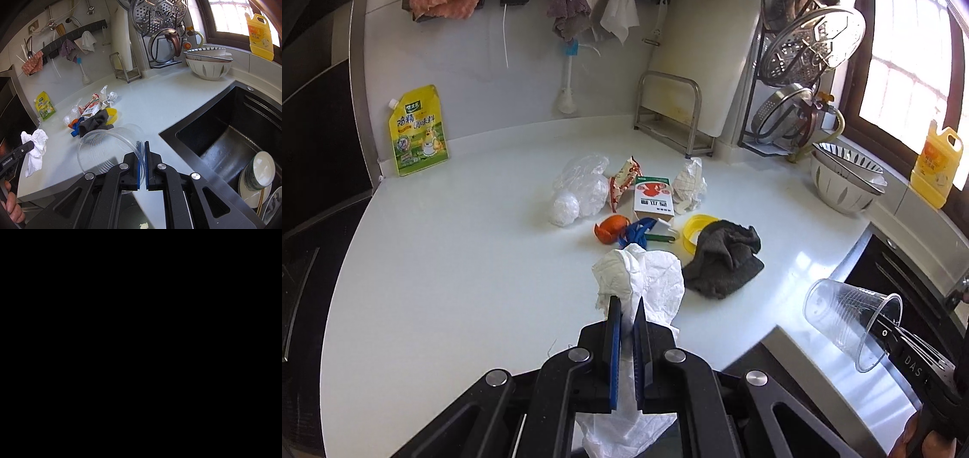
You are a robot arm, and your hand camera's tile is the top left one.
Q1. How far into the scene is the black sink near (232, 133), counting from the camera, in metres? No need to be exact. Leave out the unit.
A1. 0.35

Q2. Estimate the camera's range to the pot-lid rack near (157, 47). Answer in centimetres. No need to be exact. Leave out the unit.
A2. 36

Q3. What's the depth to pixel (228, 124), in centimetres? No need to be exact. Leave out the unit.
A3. 37

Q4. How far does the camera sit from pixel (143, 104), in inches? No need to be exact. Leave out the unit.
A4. 12

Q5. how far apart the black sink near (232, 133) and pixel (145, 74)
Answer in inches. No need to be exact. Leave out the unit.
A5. 19

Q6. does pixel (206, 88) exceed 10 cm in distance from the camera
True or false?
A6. true

